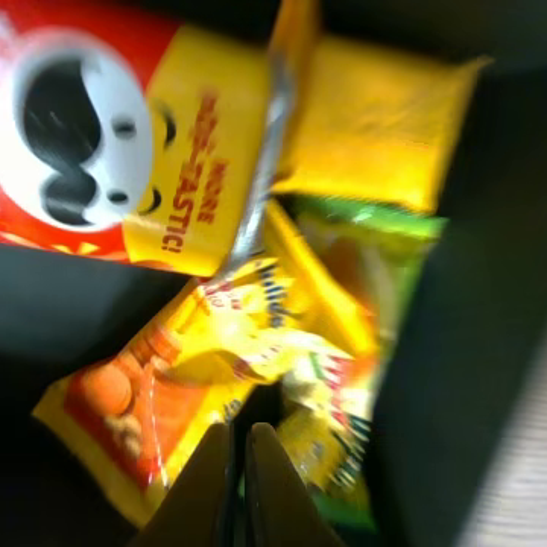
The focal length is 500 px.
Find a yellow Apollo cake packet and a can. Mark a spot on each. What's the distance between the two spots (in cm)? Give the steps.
Yellow Apollo cake packet: at (131, 411), depth ≈ 15.9 cm
Can: at (56, 126), depth ≈ 9.9 cm
Gap in the image plane ≈ 7.4 cm
Depth gap = 15.9 - 9.9 = 6.0 cm
Distance = √(gap in the image plane² + depth gap²) = √(7.4² + 6.0²) = 9.5 cm
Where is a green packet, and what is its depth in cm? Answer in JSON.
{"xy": [371, 240], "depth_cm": 17.9}
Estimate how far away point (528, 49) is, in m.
0.142
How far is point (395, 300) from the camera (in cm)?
18.1
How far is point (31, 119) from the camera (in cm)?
9.8
